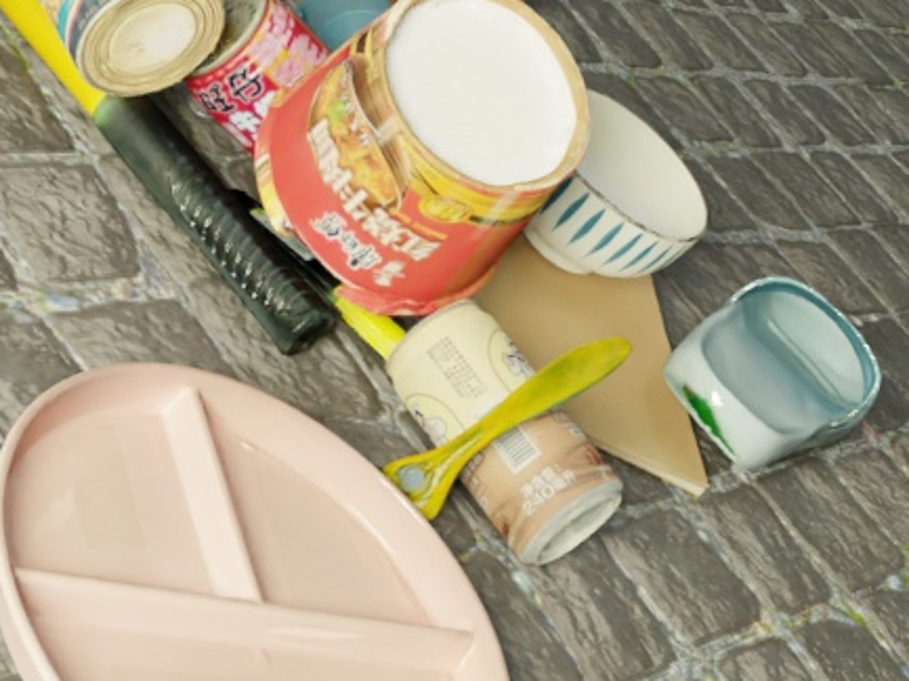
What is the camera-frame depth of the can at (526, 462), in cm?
89.2
